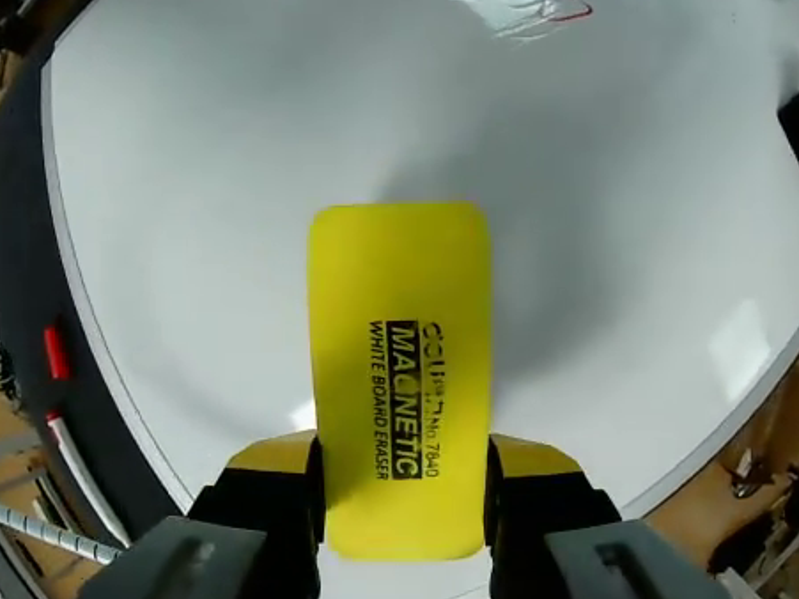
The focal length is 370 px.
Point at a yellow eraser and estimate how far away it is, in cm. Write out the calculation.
Pixel: (397, 272)
Edges: (314, 381), (489, 381)
Size in the image = 489 − 314 = 175 px
True size ≈ 4.3 cm
Distance from the camera = focal length × true size / size in the image = 370 × 4.3 / 175 = 9.1 cm
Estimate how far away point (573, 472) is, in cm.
7.3
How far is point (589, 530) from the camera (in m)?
0.052
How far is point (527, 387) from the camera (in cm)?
15.7
